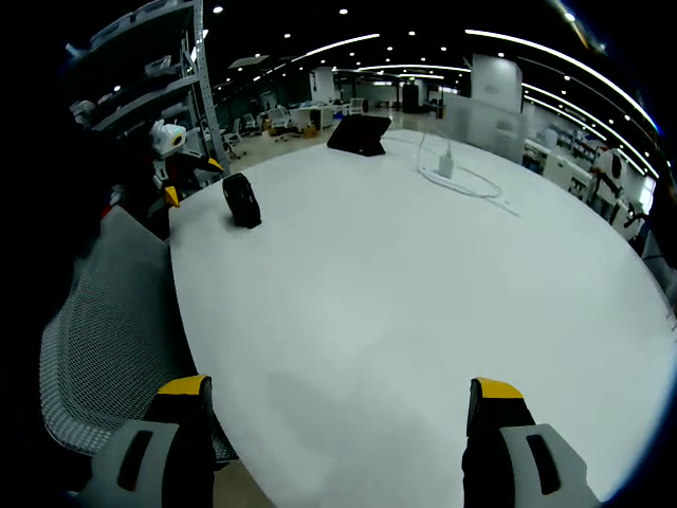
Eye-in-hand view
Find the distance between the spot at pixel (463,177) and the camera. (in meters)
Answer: About 0.459 m from the camera.
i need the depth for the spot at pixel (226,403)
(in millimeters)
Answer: 159 mm, roughly.
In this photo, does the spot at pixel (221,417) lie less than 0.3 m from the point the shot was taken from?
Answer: Yes.
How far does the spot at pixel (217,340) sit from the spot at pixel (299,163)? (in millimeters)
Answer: Estimated: 517 mm.
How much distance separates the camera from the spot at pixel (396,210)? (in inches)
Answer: The spot at pixel (396,210) sits about 14.1 in away.
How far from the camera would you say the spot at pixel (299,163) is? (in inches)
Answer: Looks like 22.4 in.
